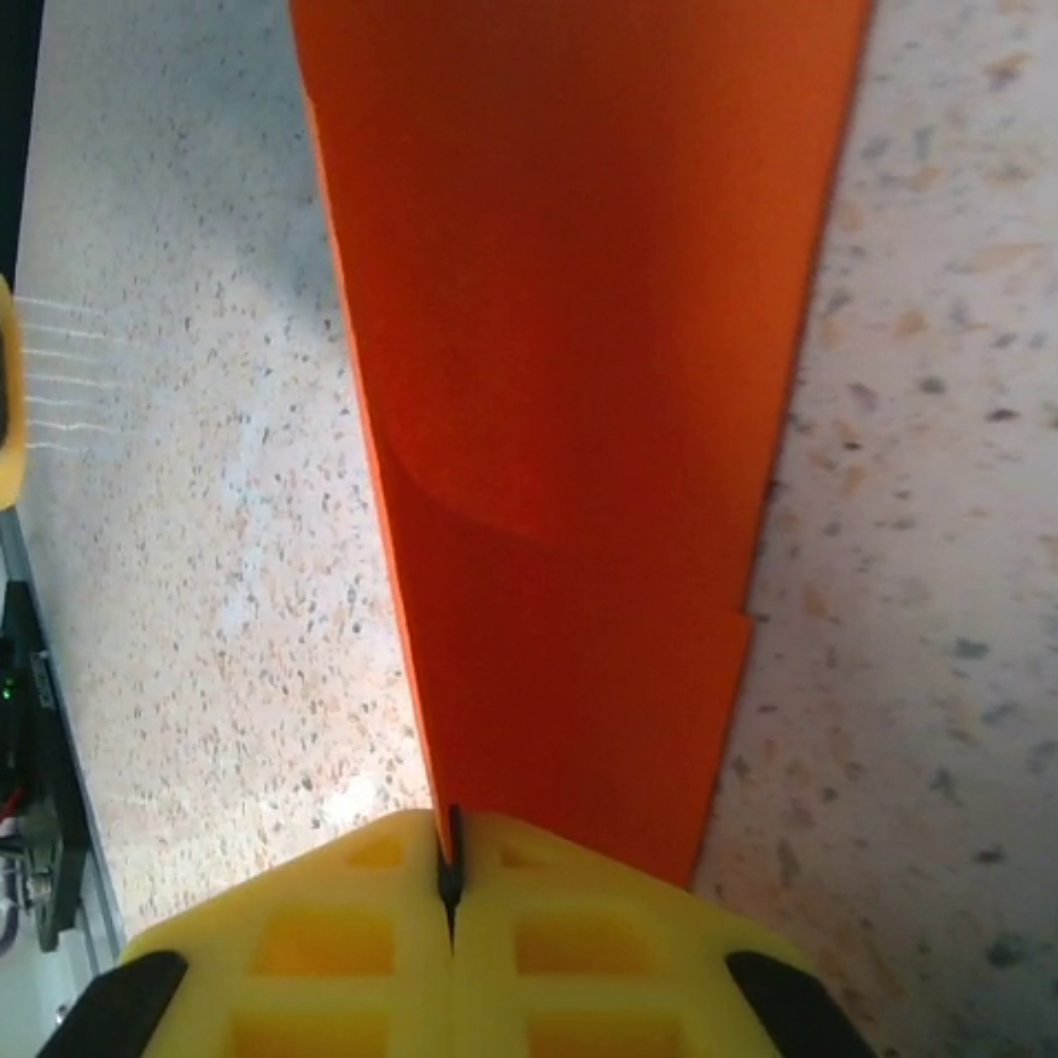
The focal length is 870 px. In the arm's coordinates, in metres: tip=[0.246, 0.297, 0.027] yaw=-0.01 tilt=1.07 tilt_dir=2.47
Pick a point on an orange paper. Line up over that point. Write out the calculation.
Orange paper: pixel (571, 331)
Where the gripper would land: (547, 841)
Offset right in the picture ≈ 0.002 m
Offset up in the picture ≈ 0.061 m
Picture right, in the arm's axes = (cos(yaw), sin(yaw)) = (cos(-0.01), sin(-0.01)) = (1.000, -0.010)
Picture up, in the arm's axes = (-sin(yaw), cos(yaw)) = (0.010, 1.000)
Move = offset right × picture right + offset up × picture up = 0.002 × (1.000, -0.010) + 0.061 × (0.010, 1.000) = (0.003, 0.061) m
New position = tip + move = (0.246, 0.297) + (0.003, 0.061) = (0.249, 0.358) m
Length of the move = √(0.003² + 0.061²) = 0.061 m
Already lined up (within 0.02 m)? 0.061 ≥ 0.02, so no
